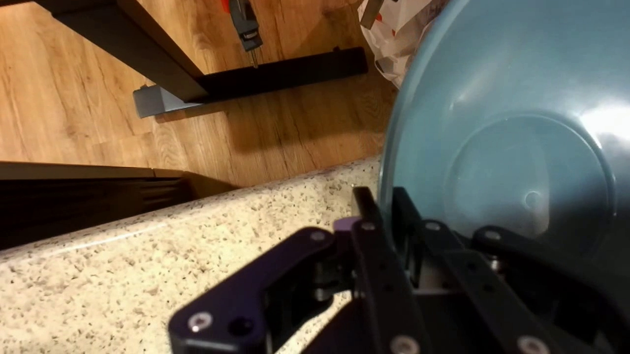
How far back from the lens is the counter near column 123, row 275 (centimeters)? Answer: ~26.1 centimeters
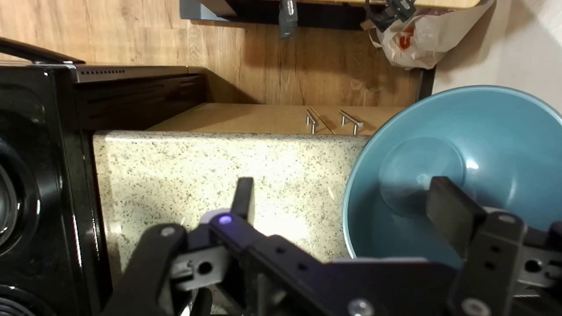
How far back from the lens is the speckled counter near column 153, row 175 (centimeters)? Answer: ~49.9 centimeters
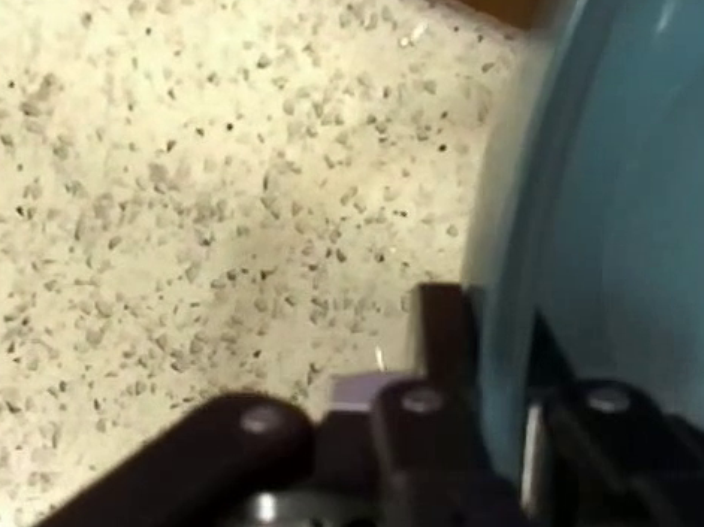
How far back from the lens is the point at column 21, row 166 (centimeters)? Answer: ~28.8 centimeters
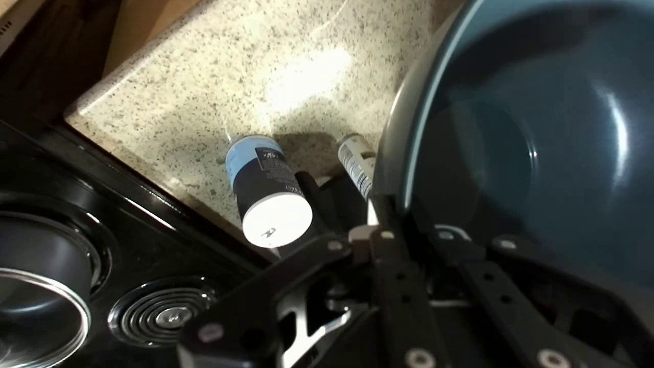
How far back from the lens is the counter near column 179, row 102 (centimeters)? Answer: ~46.4 centimeters
